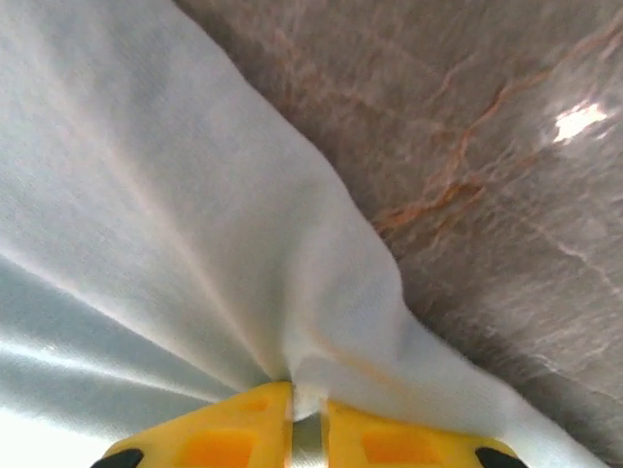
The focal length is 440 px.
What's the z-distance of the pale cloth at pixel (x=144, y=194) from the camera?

65 mm

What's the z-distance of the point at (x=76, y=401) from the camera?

93 mm

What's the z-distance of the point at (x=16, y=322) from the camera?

82 mm

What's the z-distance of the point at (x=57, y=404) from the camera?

93 mm

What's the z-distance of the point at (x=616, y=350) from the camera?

73 mm

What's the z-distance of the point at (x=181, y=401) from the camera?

91 mm

